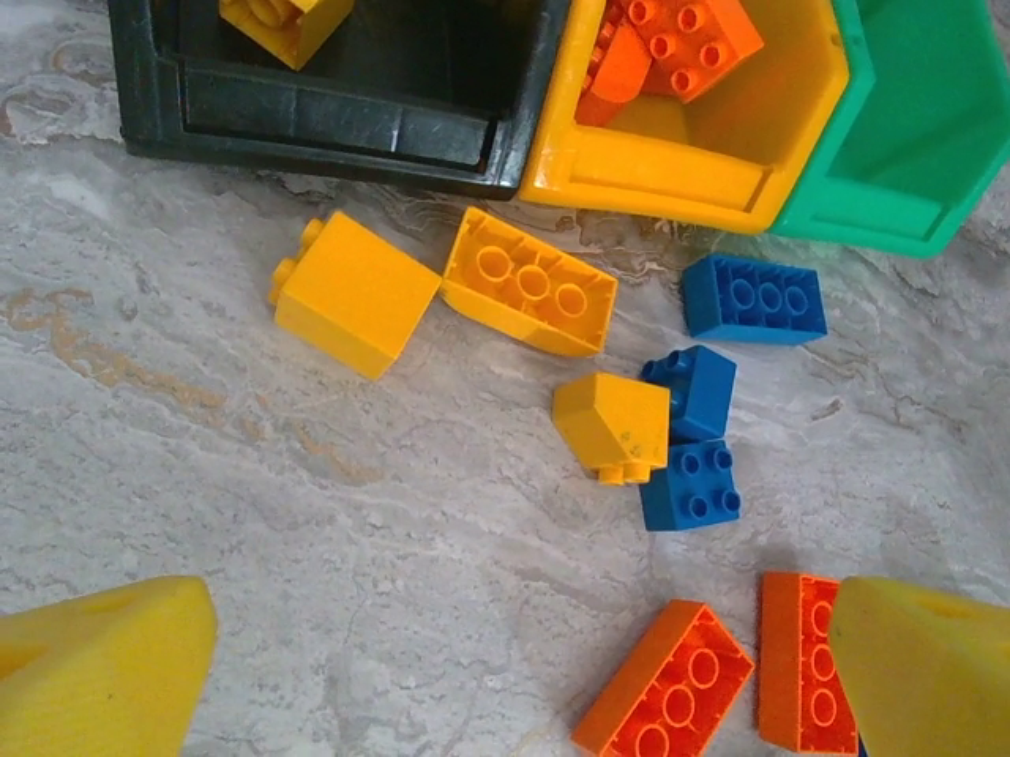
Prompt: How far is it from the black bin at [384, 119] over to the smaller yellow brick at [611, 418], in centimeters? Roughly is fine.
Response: approximately 12 centimeters

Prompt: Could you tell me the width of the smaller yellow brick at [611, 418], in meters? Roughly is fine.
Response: approximately 0.04 meters

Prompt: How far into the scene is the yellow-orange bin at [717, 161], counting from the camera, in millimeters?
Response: approximately 242 millimeters

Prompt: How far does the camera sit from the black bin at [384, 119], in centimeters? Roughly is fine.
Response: approximately 19 centimeters

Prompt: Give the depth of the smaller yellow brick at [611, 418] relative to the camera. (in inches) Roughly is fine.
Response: approximately 8 inches

